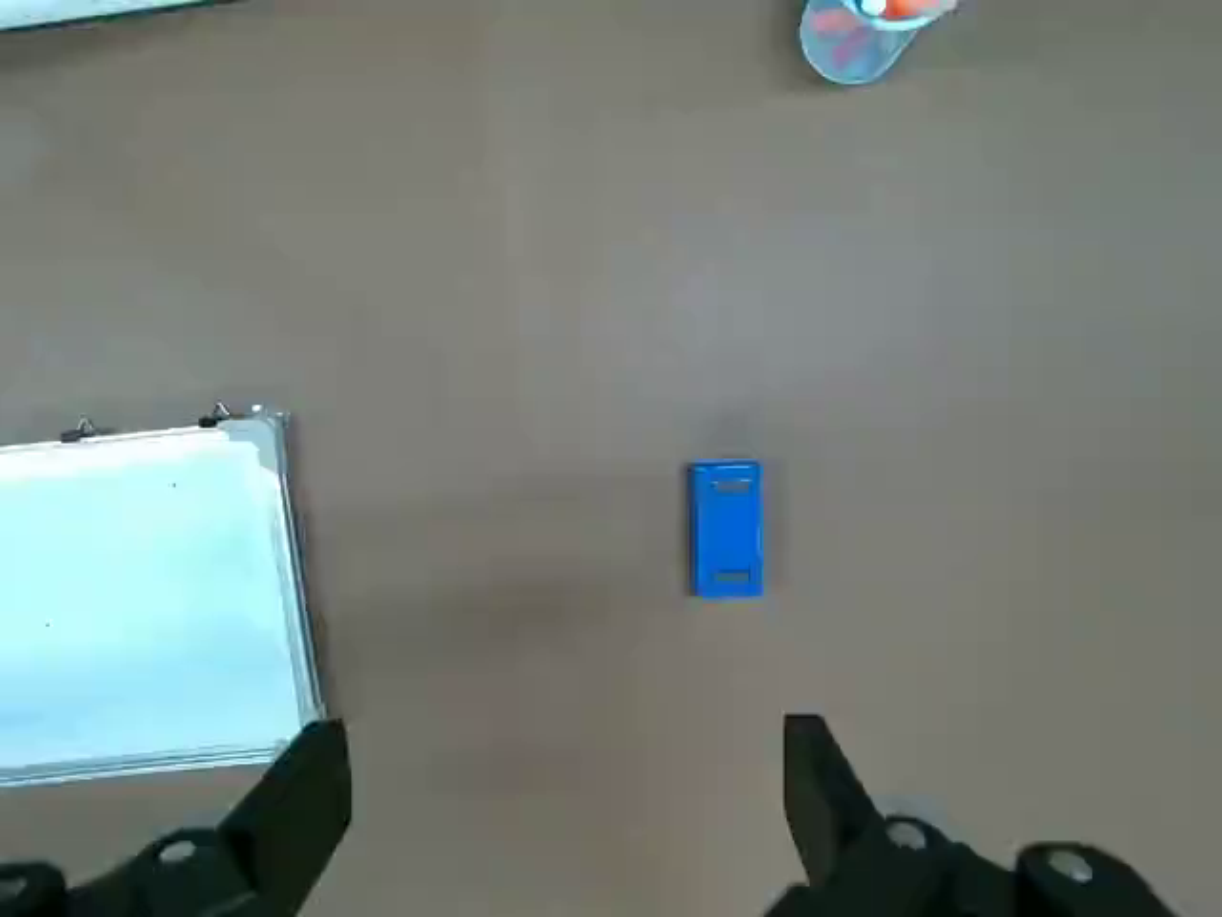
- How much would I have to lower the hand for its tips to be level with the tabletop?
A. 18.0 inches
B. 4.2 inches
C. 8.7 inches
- A
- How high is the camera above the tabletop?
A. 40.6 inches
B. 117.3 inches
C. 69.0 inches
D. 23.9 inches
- D
